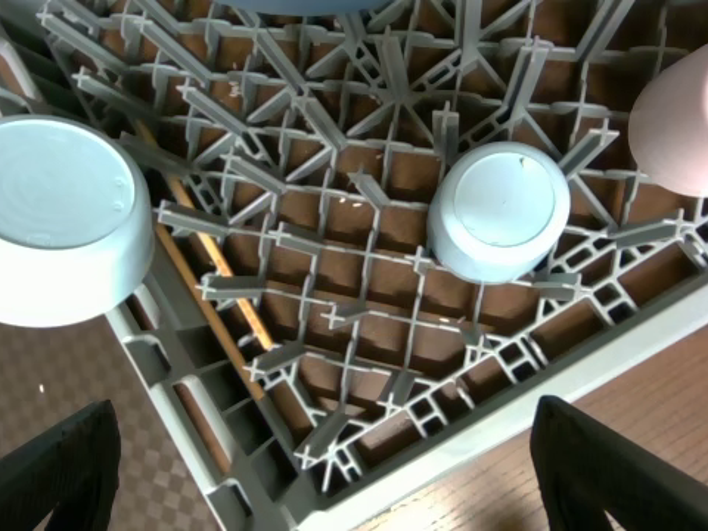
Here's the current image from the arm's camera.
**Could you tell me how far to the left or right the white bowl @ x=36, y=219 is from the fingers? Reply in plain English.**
14.3 cm to the left or so.

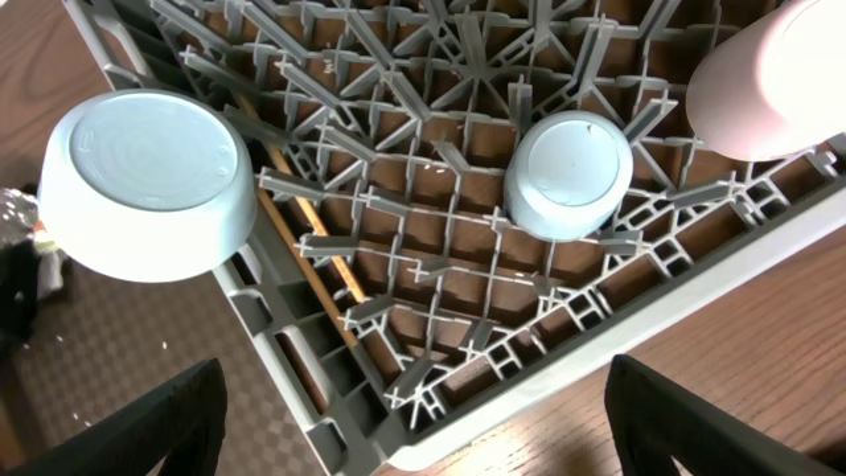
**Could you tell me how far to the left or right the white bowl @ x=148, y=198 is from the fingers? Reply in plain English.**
14.3 cm to the left or so.

